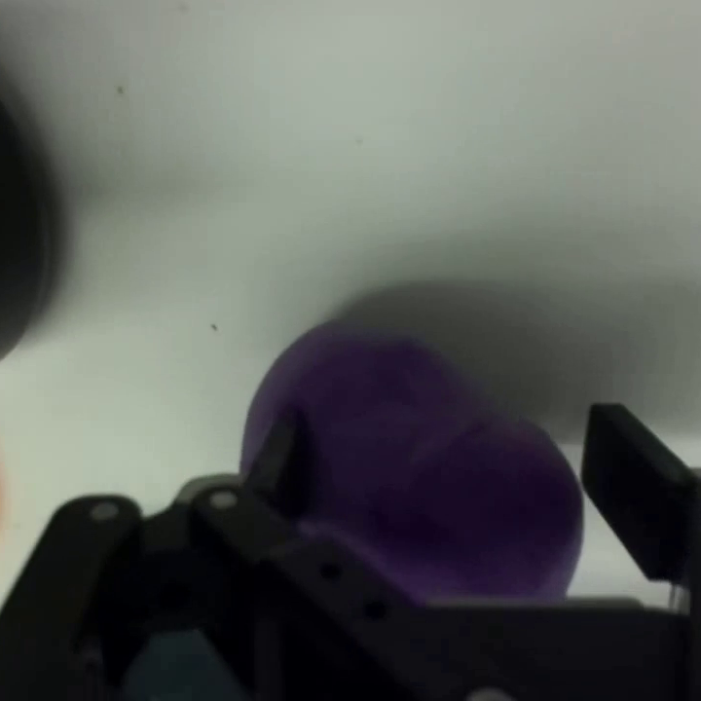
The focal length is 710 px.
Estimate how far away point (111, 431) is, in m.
0.228
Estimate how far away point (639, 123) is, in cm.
14.9
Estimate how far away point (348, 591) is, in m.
0.089
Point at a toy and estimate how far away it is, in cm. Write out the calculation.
Pixel: (398, 457)
Opposite edges: (267, 374), (575, 571)
Size in pixels = √((575 - 267)² + (571 - 374)²) = 366 px
Physical size ≈ 7.9 cm
Depth = focal length · physical size / size in pixels = 710 · 7.9 / 366 = 15.3 cm
